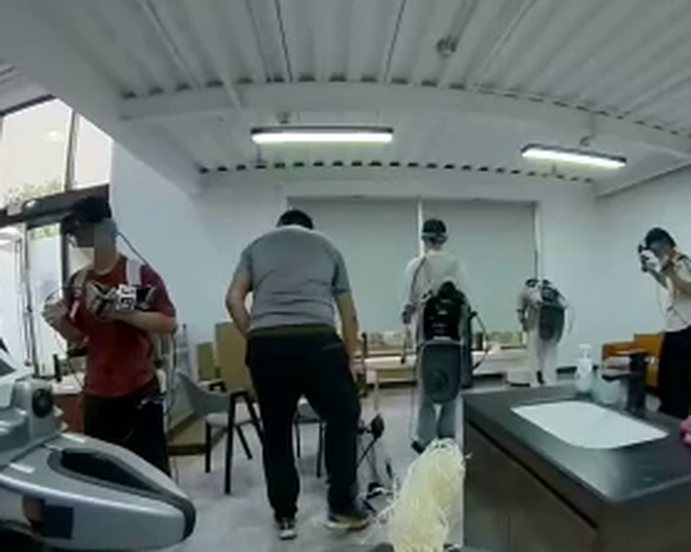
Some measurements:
Give me the range from the camera to the point at (278, 243). In centimetres, please. -> 167 centimeters
Give me the range from the camera to the point at (229, 394). In centimetres, please. -> 216 centimeters
Give me the range from the camera to the point at (645, 330). In centimetres, please. -> 389 centimeters
